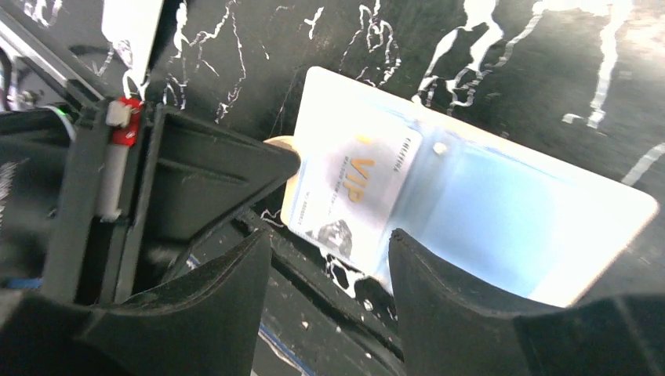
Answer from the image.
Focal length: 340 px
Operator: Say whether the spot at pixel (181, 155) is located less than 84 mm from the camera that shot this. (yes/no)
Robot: No.
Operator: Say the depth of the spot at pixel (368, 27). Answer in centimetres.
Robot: 16.3 cm.
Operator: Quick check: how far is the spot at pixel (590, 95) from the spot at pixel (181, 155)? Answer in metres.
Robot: 0.173 m.
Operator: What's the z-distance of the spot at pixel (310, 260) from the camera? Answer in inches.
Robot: 9.3 in.
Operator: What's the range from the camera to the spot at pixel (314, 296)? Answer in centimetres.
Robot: 25.1 cm.
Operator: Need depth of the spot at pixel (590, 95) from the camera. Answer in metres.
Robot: 0.130 m.
